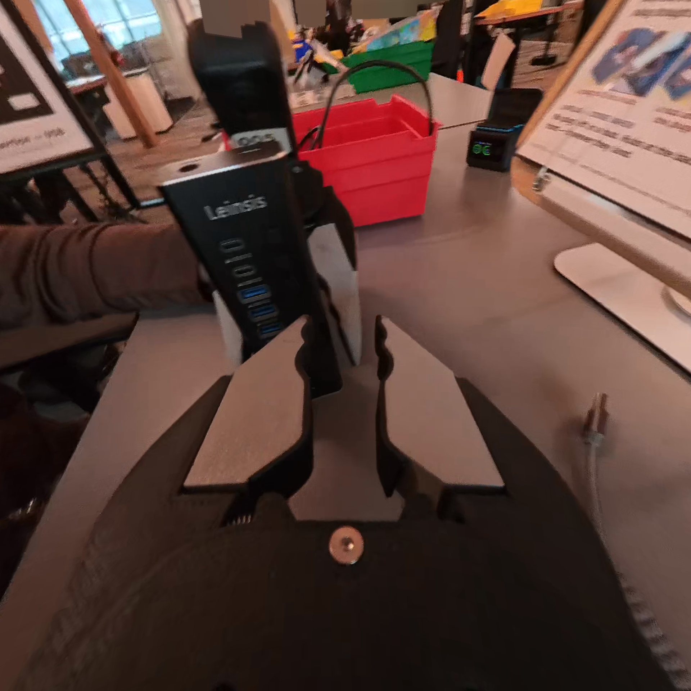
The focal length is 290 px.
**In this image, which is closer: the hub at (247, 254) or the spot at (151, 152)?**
the hub at (247, 254)

